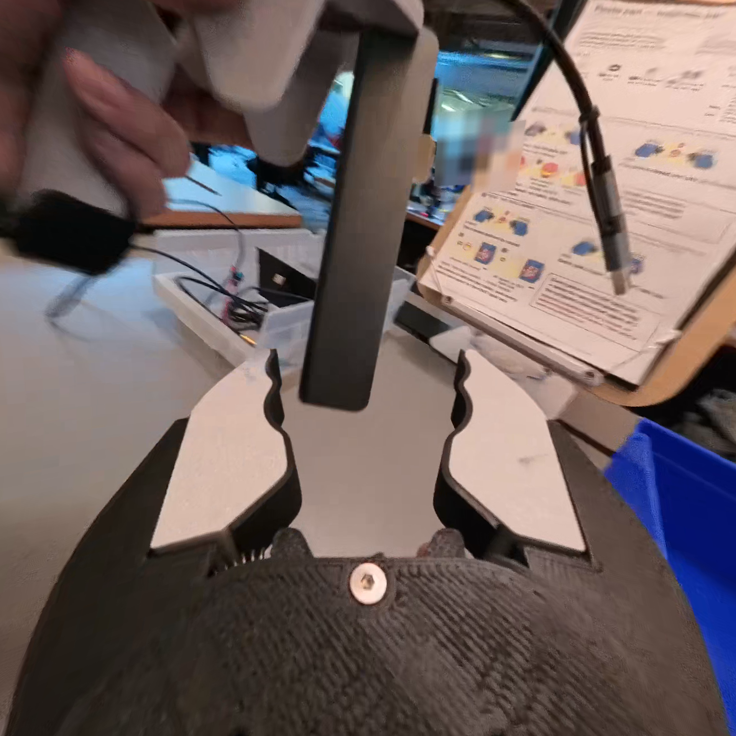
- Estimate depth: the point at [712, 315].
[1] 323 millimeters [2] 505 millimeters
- [1] 323 millimeters
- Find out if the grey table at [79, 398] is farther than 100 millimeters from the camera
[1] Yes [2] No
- [1] Yes
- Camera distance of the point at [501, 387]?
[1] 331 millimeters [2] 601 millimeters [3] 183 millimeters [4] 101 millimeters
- [4] 101 millimeters
